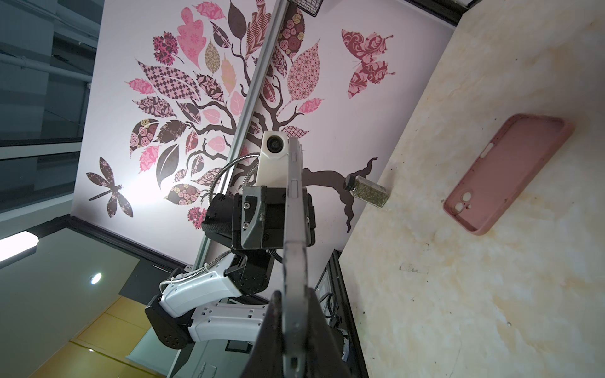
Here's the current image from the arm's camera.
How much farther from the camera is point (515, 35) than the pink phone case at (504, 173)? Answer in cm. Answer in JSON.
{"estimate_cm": 7}

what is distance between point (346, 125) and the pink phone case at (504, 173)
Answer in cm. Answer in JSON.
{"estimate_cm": 43}

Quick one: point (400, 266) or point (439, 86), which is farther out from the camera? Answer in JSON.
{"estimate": "point (439, 86)"}

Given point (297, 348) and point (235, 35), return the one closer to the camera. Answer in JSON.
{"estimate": "point (297, 348)"}

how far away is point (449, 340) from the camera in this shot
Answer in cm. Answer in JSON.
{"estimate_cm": 26}

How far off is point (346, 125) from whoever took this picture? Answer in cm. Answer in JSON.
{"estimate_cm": 66}

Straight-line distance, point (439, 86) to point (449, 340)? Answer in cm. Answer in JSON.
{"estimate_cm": 48}

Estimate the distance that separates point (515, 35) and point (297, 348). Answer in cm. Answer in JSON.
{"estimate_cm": 52}

